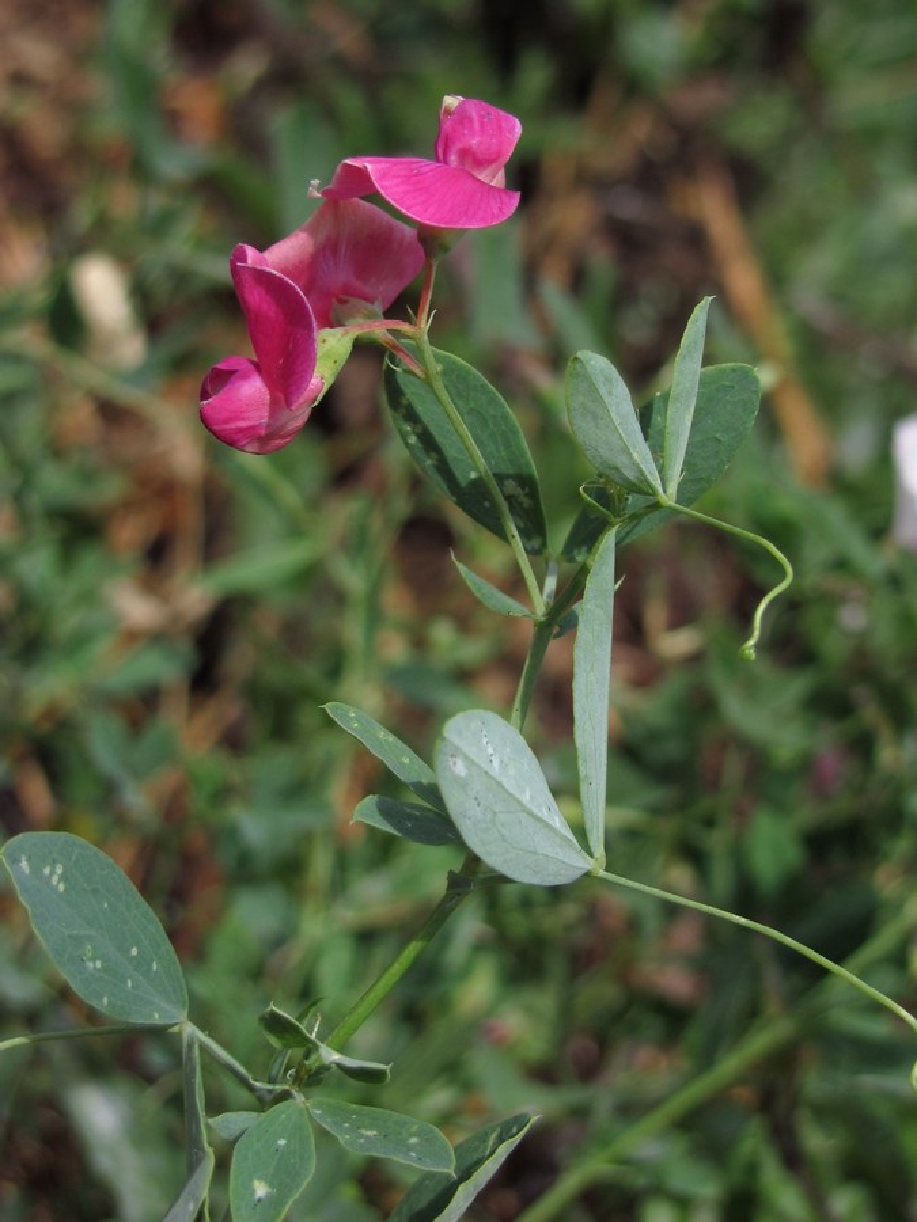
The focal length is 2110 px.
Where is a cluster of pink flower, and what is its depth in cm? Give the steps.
Pixel: (351, 270)
Endpoints: (207, 425), (497, 110)
Apparent size = √((497 − 207)² + (425 − 110)²) = 428 px
True size ≈ 3.7 cm
Depth = focal length × true size ÷ apparent size = 2110 × 3.7 ÷ 428 = 18.2 cm
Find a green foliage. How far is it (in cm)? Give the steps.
Pixel: (595, 691)
Endpoints: (592, 854), (609, 531)
Apparent size = √((609 − 592)² + (854 − 531)²) = 323 px
True size ≈ 2.8 cm
Depth = focal length × true size ÷ apparent size = 2110 × 2.8 ÷ 323 = 18.3 cm
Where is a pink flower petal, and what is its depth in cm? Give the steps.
Pixel: (425, 192)
Endpoints: (336, 173), (515, 209)
Apparent size = √((515 − 336)² + (209 − 173)²) = 183 px
True size ≈ 1.6 cm
Depth = focal length × true size ÷ apparent size = 2110 × 1.6 ÷ 183 = 18.4 cm
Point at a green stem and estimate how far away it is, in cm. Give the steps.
Pixel: (482, 470)
Endpoints: (420, 331), (545, 608)
Apparent size = √((545 − 420)² + (608 − 331)²) = 304 px
True size ≈ 2.7 cm
Depth = focal length × true size ÷ apparent size = 2110 × 2.7 ÷ 304 = 18.7 cm
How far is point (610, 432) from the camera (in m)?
0.18
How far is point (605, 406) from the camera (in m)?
0.18
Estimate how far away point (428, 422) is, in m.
0.20
